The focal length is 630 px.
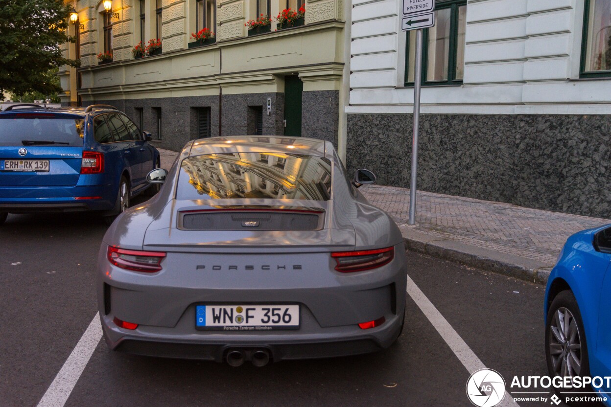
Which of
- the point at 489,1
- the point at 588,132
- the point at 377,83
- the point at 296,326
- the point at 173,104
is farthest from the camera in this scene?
the point at 173,104

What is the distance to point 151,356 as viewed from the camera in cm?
355

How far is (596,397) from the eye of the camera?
311 centimetres

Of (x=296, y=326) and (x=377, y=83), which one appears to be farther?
(x=377, y=83)

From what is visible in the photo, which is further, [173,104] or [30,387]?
[173,104]

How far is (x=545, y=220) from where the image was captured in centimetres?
911

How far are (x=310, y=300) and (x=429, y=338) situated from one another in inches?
60.6

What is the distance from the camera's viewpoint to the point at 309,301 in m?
3.34

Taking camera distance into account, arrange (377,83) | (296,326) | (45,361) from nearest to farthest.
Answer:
(296,326)
(45,361)
(377,83)

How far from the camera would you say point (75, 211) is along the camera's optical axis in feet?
27.2

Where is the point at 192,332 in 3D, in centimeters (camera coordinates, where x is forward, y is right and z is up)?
(337, -61, -69)

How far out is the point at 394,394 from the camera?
3.60 meters

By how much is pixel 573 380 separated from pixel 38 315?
3911mm

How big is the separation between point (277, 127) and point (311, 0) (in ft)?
11.3

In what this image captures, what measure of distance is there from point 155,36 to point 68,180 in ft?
56.2

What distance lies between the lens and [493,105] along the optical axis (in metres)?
11.0

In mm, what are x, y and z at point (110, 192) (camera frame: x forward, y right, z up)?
(8539, -2652, 143)

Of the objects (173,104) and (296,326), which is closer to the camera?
(296,326)

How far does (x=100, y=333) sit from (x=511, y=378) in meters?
2.83

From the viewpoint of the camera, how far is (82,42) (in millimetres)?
30306

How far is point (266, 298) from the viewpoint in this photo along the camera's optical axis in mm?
3316

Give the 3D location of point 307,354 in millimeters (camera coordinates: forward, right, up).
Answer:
(3405, 12, -822)

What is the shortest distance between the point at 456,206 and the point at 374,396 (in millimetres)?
7252
